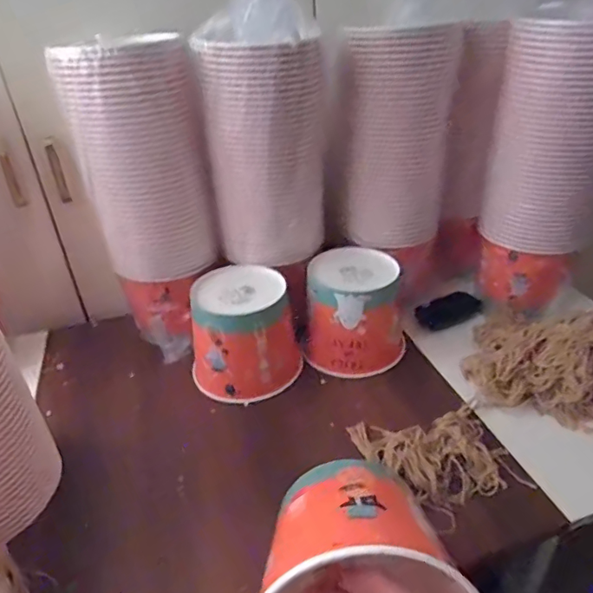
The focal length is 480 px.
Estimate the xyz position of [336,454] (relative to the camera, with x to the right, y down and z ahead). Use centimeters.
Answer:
(5.5, 21.8, 66.4)

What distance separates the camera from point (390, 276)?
68.7cm

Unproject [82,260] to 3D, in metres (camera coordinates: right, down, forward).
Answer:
(-0.390, -0.066, 0.880)

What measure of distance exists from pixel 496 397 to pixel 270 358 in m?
0.314

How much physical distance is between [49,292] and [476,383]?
74.6 cm

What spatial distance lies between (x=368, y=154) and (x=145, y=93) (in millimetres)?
342

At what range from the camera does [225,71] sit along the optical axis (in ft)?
1.911

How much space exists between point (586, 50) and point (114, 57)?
558 mm

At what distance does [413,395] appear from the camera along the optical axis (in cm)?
71.9

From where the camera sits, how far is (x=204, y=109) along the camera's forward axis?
25.24 inches

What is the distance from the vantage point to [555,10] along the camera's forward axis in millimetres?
654

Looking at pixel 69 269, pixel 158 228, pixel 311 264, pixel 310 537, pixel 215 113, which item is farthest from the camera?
pixel 69 269

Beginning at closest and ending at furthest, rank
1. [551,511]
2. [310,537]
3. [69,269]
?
[310,537] → [551,511] → [69,269]

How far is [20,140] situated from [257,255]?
0.409 meters

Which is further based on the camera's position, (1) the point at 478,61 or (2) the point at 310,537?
(1) the point at 478,61

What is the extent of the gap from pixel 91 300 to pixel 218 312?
0.395 m

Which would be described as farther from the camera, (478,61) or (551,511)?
(478,61)

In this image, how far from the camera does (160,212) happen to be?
677mm

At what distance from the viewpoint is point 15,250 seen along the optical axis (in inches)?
32.39

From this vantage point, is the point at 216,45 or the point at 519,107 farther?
the point at 519,107

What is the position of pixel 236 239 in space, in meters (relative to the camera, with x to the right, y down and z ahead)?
(-0.091, -0.086, 0.728)

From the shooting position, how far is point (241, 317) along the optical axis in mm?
644

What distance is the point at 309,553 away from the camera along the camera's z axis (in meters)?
0.346
